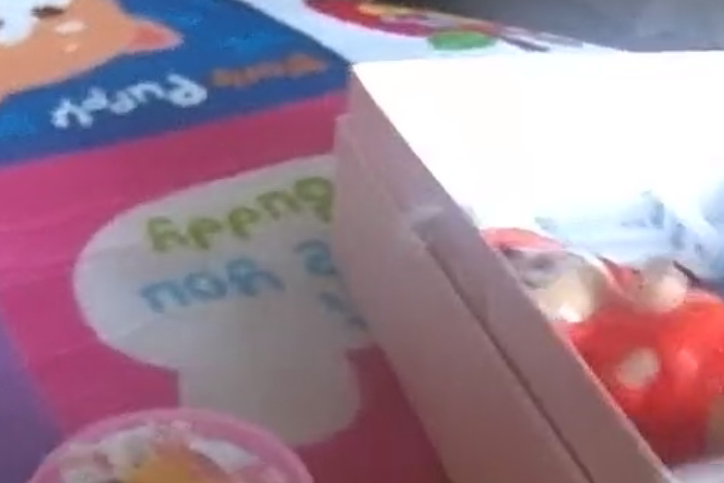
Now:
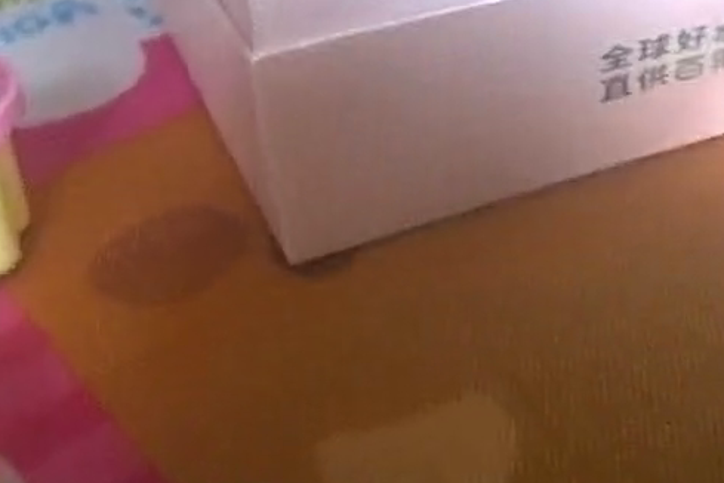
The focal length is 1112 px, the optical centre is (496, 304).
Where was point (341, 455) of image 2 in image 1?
out of view
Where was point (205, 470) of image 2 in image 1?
out of view
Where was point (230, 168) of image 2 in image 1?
out of view
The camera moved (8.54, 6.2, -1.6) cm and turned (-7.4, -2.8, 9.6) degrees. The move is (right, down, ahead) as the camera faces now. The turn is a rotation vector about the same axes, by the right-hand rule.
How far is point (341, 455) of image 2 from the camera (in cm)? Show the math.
In image 1: out of view, so can't triangulate
Estimated depth: about 19.1 cm
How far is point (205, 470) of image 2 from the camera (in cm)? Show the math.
In image 1: out of view, so can't triangulate
Estimated depth: about 19.0 cm
